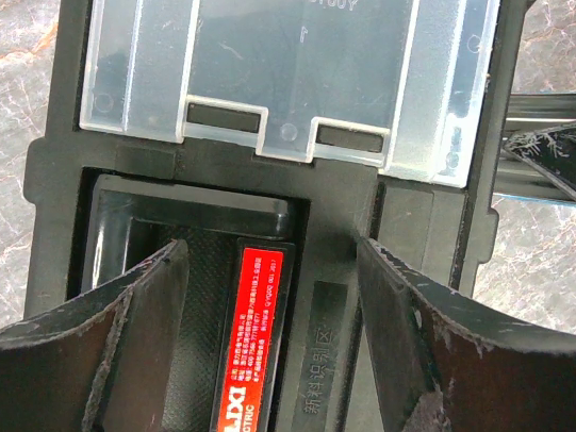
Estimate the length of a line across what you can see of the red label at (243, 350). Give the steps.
True size ≈ 1.4 cm
Endpoints: (229, 348), (267, 354)
Apparent size = √((267 - 229)² + (354 - 348)²) = 38 px
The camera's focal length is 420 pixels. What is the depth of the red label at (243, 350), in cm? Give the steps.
Depth = focal length × true size / apparent size = 420 × 1.4 / 38 = 15.5 cm
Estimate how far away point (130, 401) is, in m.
0.09
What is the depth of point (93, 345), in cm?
7.4
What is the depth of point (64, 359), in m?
0.06
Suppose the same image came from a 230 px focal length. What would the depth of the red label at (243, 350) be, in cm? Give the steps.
Depth = focal length × true size / apparent size = 230 × 1.4 / 38 = 8.5 cm
